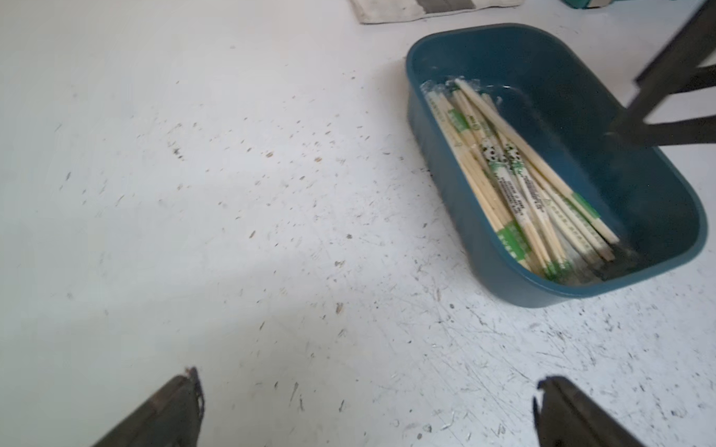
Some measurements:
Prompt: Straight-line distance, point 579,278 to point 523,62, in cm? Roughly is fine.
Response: Approximately 21 cm

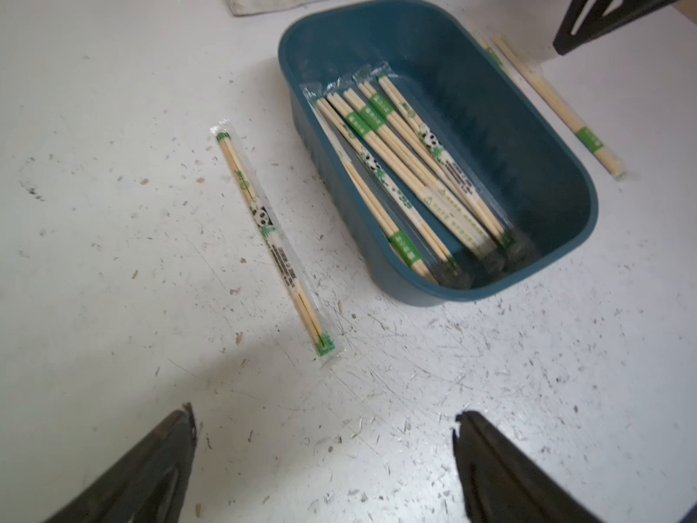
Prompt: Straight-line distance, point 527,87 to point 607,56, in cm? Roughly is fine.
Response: Approximately 14 cm

